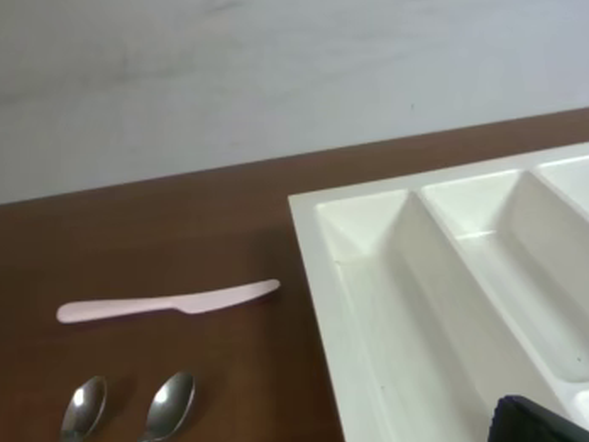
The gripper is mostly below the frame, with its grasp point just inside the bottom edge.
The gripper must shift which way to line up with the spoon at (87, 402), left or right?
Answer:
left
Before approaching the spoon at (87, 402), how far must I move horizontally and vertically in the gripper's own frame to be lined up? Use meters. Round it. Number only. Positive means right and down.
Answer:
-0.09, 0.16
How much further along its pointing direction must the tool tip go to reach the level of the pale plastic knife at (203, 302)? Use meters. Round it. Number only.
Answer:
0.28
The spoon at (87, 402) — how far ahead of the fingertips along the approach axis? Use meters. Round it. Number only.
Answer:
0.18
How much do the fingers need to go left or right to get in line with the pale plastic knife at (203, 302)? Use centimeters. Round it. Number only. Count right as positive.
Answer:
-2
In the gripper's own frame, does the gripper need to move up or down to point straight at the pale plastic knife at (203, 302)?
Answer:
down
